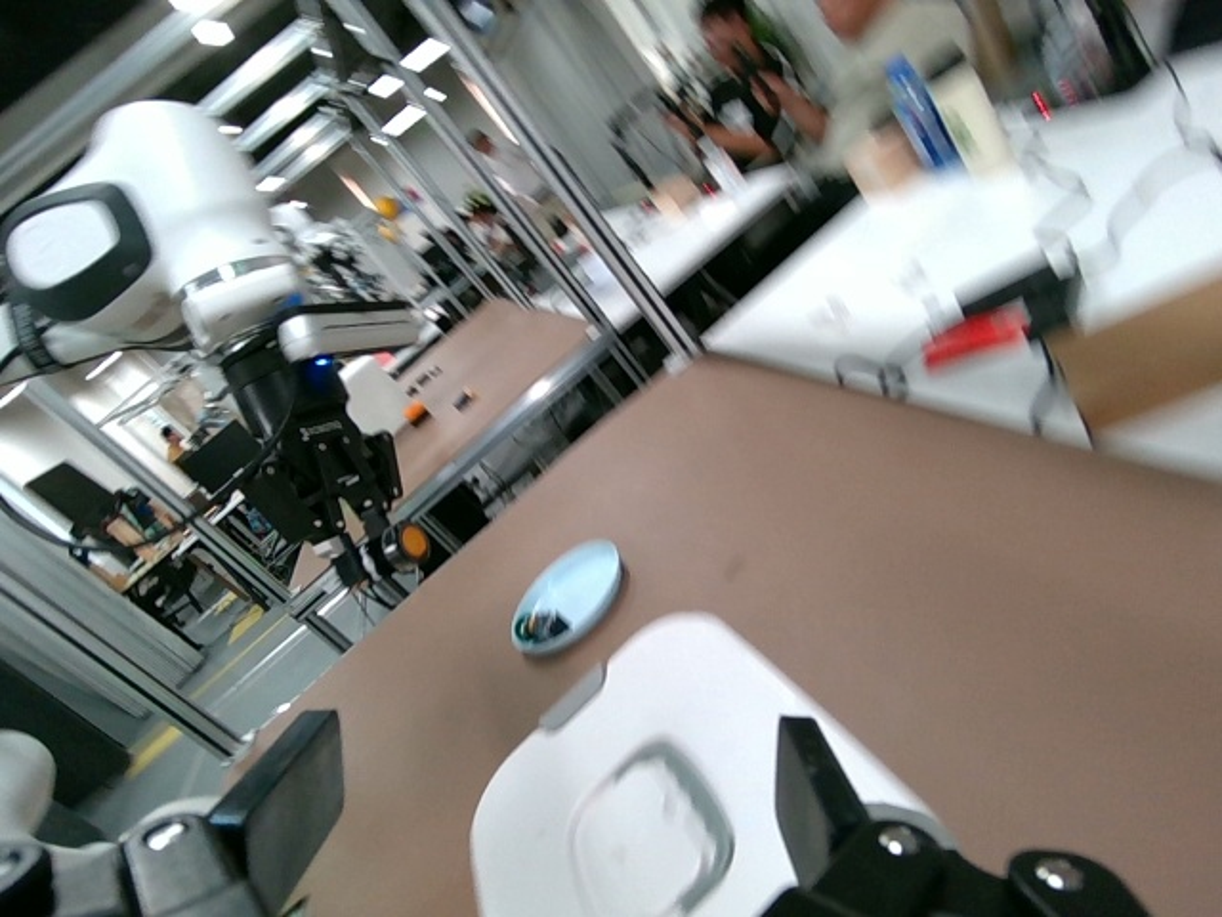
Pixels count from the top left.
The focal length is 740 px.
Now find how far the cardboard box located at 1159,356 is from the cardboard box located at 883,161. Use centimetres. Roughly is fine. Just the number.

92

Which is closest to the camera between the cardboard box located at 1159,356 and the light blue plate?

cardboard box

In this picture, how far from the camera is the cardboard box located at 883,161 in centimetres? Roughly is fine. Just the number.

139

